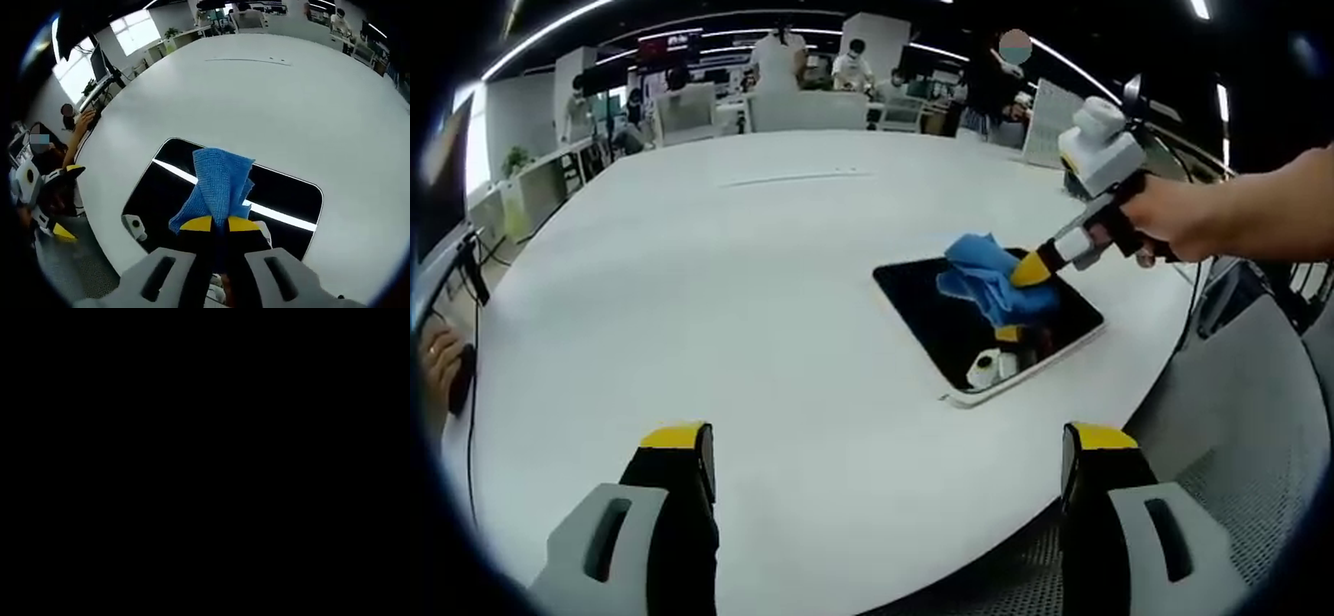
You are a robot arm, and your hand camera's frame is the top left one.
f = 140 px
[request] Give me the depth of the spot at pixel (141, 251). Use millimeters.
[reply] 129 mm
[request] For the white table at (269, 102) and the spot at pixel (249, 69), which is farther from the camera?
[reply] The spot at pixel (249, 69)
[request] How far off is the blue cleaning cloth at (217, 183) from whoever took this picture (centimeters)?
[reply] 11.0 cm
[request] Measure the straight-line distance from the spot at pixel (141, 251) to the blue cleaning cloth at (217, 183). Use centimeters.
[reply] 14.9 cm
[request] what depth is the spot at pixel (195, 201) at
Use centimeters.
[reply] 11.7 cm
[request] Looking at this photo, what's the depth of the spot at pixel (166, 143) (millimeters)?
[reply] 209 mm
